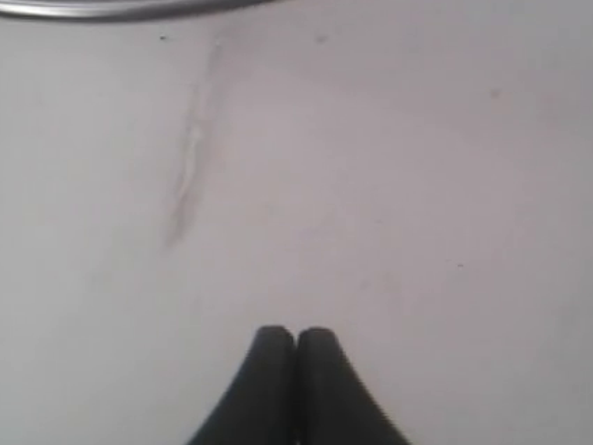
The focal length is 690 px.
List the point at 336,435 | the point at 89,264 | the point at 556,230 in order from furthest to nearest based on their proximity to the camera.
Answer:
the point at 89,264 → the point at 556,230 → the point at 336,435

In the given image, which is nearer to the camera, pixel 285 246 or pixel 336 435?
pixel 336 435

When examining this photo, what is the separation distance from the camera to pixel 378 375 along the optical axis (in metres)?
0.259

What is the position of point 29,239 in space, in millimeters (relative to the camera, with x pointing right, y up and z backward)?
(-106, -7, -275)

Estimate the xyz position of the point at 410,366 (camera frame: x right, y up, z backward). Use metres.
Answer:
(0.042, -0.053, -0.257)

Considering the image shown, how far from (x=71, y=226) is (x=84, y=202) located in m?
0.011

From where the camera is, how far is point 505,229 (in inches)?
9.71

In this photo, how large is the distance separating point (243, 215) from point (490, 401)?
11.4cm

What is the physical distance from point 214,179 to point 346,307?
7.0 centimetres

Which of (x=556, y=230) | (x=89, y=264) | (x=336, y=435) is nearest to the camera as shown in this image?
(x=336, y=435)

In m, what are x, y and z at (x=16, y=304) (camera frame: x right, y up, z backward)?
(-0.113, -0.033, -0.278)

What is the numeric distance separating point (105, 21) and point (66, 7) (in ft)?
0.040

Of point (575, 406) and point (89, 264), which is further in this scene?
point (89, 264)

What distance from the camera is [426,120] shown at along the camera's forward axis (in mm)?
247

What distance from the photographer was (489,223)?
0.811 ft

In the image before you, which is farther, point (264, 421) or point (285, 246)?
point (285, 246)

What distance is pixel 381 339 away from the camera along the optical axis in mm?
257

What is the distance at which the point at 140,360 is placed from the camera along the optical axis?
0.273 metres

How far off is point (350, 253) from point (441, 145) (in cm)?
5.1

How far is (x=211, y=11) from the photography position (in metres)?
0.202

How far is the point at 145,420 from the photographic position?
0.275 metres

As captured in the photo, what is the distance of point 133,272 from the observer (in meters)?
0.270

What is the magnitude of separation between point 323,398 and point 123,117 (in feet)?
0.644
